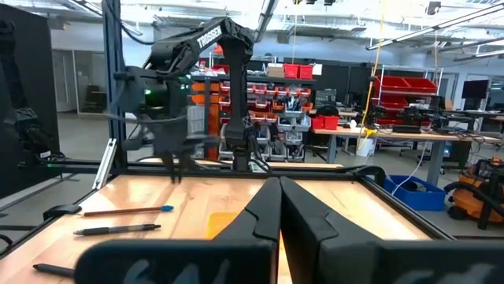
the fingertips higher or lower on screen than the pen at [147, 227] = higher
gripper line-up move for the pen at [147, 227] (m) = 0.206 to the left and 0.254 down
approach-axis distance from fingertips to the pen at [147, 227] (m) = 0.286
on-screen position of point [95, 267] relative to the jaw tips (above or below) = below
